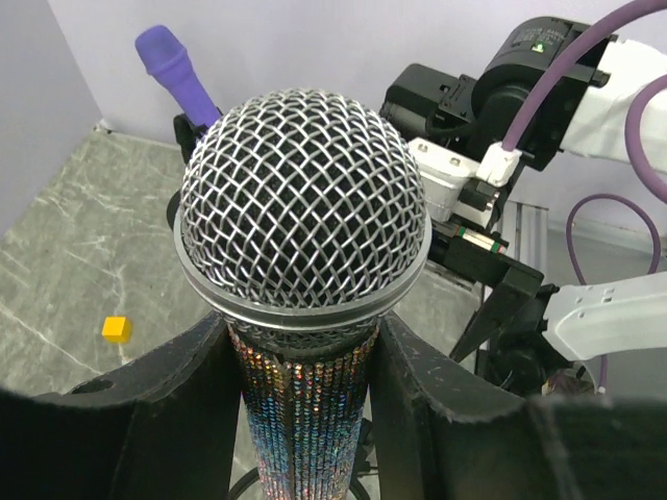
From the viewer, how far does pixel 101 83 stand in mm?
756

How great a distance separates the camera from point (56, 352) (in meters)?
0.571

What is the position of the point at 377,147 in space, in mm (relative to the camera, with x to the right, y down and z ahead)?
(8, -19, 84)

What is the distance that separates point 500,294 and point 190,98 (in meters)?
0.397

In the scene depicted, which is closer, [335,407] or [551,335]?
[335,407]

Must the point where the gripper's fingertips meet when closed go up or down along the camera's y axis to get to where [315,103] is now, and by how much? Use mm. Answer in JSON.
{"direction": "up", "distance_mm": 46}

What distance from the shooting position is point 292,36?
0.599 metres

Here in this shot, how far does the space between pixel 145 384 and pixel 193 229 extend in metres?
0.029

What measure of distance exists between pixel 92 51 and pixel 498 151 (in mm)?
713

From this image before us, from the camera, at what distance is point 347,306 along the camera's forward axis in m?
0.084

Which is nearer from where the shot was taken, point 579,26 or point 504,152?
point 504,152

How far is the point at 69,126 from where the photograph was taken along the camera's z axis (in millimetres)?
743

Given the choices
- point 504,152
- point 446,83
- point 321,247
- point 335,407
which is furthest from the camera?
point 446,83

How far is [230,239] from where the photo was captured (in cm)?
8.0

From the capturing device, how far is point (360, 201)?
7.9cm

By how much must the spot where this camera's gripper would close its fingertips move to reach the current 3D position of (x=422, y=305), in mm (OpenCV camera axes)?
(133, 60, 486)

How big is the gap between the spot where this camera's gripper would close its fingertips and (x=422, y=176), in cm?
13.0

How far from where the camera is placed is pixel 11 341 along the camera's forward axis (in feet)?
1.888

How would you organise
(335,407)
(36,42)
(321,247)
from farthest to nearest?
1. (36,42)
2. (321,247)
3. (335,407)

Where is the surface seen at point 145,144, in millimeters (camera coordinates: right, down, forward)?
(-329, -185, 782)

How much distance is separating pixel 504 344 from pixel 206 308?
0.381 m

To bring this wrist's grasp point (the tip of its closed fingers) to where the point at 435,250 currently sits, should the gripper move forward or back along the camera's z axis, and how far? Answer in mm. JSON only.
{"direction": "forward", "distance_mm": 190}

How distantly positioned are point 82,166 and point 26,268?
0.201 m

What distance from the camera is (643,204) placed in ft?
2.229

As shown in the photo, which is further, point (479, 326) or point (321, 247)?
point (479, 326)

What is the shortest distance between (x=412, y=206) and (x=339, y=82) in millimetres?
595

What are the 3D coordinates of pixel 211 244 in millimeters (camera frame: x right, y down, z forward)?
(-22, -1, 82)
